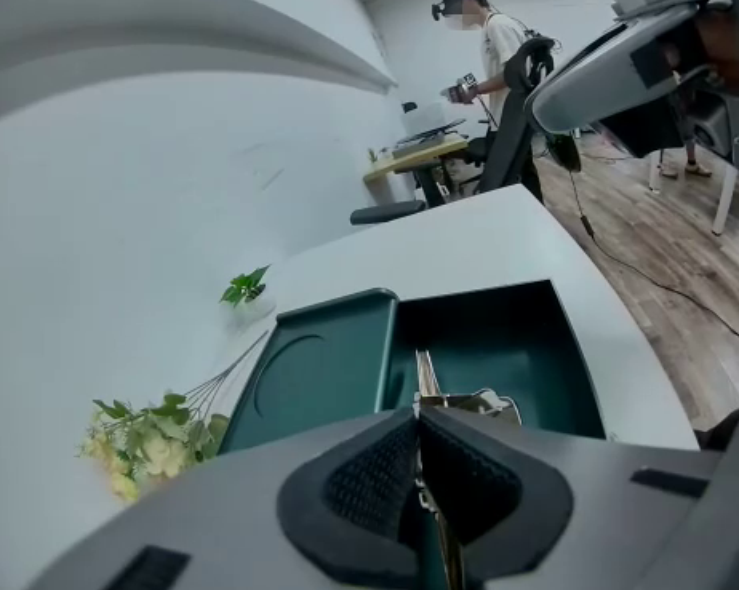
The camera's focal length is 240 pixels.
- Let me know how far beyond the open container seen at [575, 366] the spot at [355, 277] sits along the viewing direction. Report lengths in cm. Round it.
- About 29 cm.
- Taking depth into account, what's the distance between the spot at [247, 106] and the open container seen at [575, 366]? Report lengths in cm. Round it.
- About 92 cm.
- Camera-to-spot at [434, 219] range? Report lengths in cm. Round it.
- About 44 cm.
